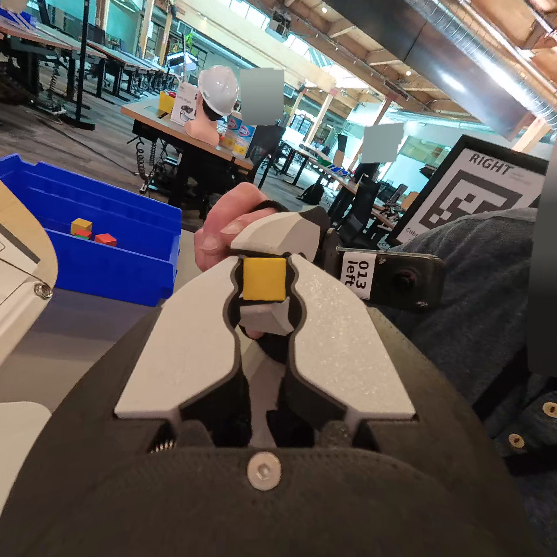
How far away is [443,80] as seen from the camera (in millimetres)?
4100

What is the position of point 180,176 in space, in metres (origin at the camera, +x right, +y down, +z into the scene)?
(-0.616, -0.634, 1.691)

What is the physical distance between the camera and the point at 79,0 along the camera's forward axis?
15.048 feet

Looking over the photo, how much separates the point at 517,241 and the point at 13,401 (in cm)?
56.1

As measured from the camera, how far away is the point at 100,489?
0.04 meters

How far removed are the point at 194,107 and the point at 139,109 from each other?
1.091ft

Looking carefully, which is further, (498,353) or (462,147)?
(462,147)

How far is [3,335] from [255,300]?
0.14 meters

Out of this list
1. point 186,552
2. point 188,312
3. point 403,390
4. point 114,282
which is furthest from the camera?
point 114,282

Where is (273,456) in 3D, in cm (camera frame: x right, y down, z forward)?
(-0.1, 3.3, 5.1)

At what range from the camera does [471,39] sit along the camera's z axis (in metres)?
3.32

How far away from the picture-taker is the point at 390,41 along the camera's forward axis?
3.70 metres

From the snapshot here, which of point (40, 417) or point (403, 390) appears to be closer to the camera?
point (403, 390)

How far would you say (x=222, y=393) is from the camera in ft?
0.22

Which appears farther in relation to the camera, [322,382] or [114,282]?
[114,282]

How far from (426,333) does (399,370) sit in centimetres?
31.3

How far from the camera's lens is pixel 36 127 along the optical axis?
262.9 centimetres

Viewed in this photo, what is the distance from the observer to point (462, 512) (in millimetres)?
45

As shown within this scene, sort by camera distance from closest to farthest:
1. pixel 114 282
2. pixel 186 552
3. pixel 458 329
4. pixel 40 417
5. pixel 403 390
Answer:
pixel 186 552
pixel 403 390
pixel 40 417
pixel 458 329
pixel 114 282

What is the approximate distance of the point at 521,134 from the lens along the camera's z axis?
491.8cm

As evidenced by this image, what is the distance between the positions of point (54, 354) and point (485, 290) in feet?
1.66

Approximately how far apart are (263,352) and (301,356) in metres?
0.43

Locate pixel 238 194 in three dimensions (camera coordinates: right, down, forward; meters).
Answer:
(-0.027, -0.056, 0.184)
